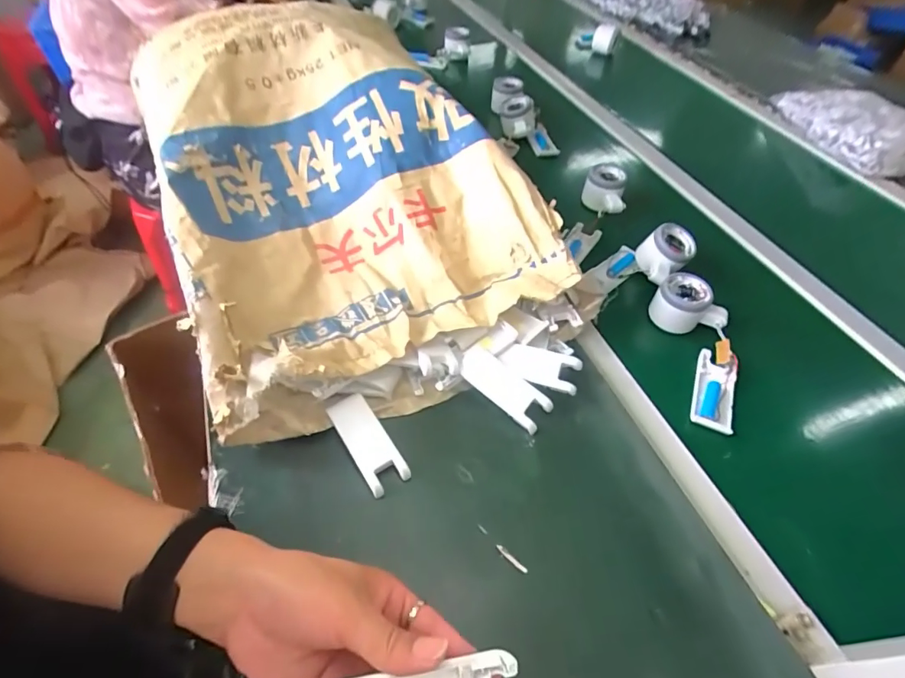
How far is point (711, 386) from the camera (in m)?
0.493
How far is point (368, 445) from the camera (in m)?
0.436
